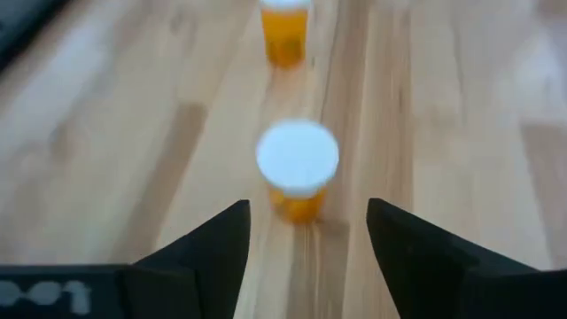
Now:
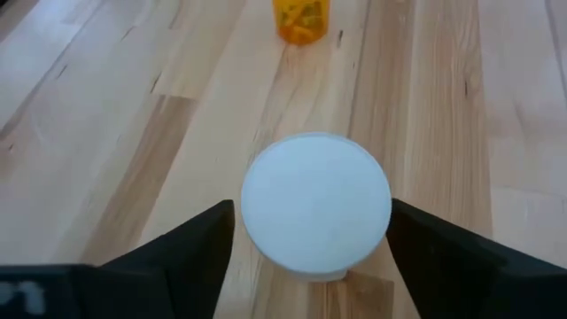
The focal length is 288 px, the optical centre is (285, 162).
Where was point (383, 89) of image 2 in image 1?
[343, 100]
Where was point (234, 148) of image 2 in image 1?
[238, 141]
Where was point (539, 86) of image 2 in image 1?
[448, 99]
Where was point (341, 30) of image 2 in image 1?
[313, 57]
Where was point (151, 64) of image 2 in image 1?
[171, 79]
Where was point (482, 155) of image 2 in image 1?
[407, 145]
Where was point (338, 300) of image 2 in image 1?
[311, 237]
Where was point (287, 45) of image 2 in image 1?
[275, 67]
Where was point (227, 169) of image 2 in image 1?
[233, 156]
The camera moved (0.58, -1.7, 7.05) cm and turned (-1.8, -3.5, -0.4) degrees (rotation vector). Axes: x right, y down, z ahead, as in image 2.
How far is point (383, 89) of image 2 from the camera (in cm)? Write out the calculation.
Same point in image 1: (343, 100)
Lens distortion: small
Corrected for the turn = (343, 100) rotated by (1.8, 3.5, 0.4) degrees = (363, 90)
Parallax in x = 363 - 383 = -20 px
Pixels from centre = 363 - 285 = 78 px
Depth = (focal length * move right - pixels from centre * move ahead) / parallax = (288 * 0.58 - 78 * 7.05) / (-20) = (167.04 - 549.9) / (-20) = -382.86 / (-20) = 19.1 cm
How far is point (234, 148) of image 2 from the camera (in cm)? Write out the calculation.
Same point in image 1: (238, 141)
Lens distortion: small
Corrected for the turn = (238, 141) rotated by (1.8, 3.5, 0.4) degrees = (256, 132)
Parallax in x = 256 - 234 = 22 px
Pixels from centre = 256 - 285 = -29 px
Depth = (focal length * move right - pixels from centre * move ahead) / parallax = (288 * 0.58 - (-29) * 7.05) / 22 = (167.04 - (-204.45)) / 22 = 371.49 / 22 = 16.9 cm
